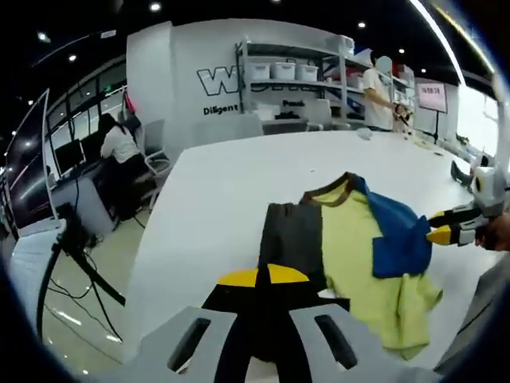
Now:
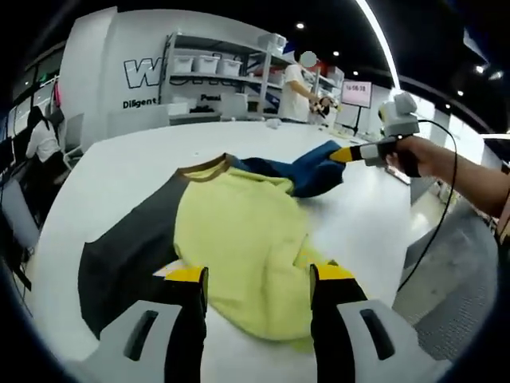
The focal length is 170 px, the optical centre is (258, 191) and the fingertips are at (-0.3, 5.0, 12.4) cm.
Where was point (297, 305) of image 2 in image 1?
[416, 324]
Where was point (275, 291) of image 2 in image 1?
[406, 314]
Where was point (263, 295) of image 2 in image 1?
[397, 316]
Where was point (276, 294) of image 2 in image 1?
[406, 316]
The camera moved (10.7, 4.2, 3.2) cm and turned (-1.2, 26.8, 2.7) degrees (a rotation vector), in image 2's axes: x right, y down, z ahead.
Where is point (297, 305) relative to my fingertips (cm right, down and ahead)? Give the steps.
Match in image 1: (416, 324)
Lens distortion: too large to triangulate
Depth ≈ 12.8 cm
Right of the camera ≈ 3.6 cm
Down from the camera ≈ 10.6 cm
From the fingertips = (right, down, depth) − fingertips = (3.6, 10.6, 12.8) − (-0.3, 5.0, 12.4) = (3.9, 5.6, 0.4) cm
Is that point where the fingertips would close? no
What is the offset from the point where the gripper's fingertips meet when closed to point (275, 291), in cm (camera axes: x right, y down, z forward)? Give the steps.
Match in image 1: (406, 314)
Lens distortion: too large to triangulate
Depth ≈ 14.0 cm
Right of the camera ≈ 1.6 cm
Down from the camera ≈ 9.5 cm
From the fingertips = (right, down, depth) − fingertips = (1.6, 9.5, 14.0) − (-0.3, 5.0, 12.4) = (1.9, 4.5, 1.6) cm
Is that point where the fingertips would close? no
